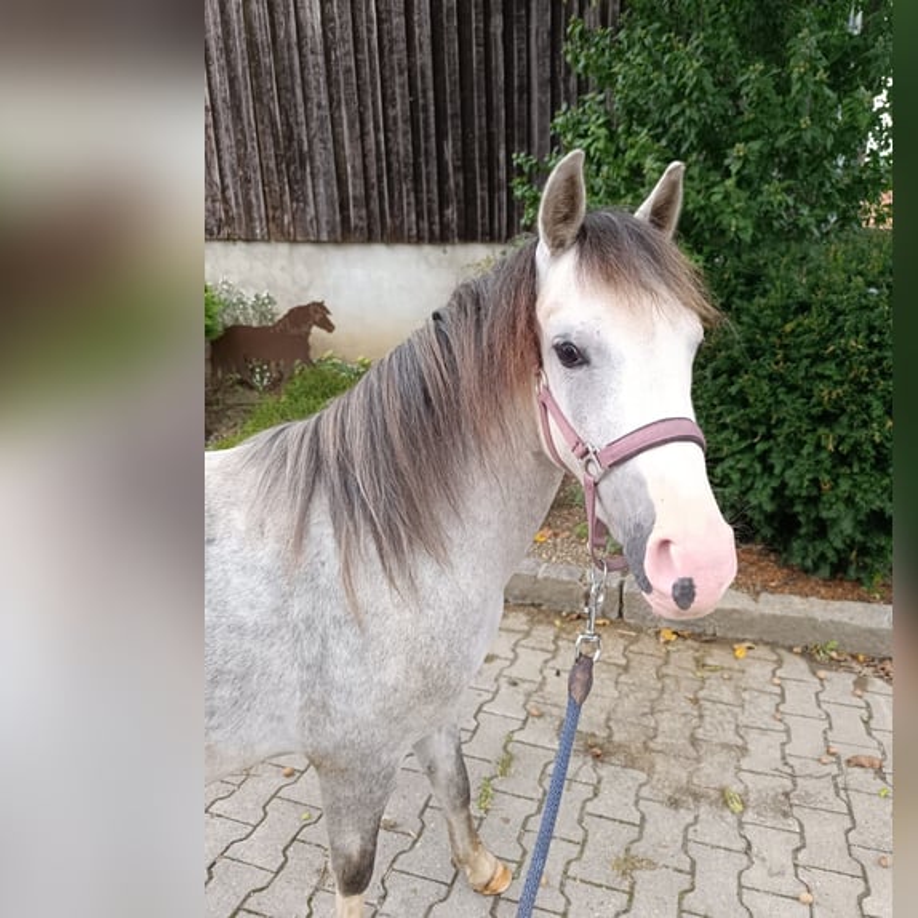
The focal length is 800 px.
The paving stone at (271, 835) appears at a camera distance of 5.7 ft.
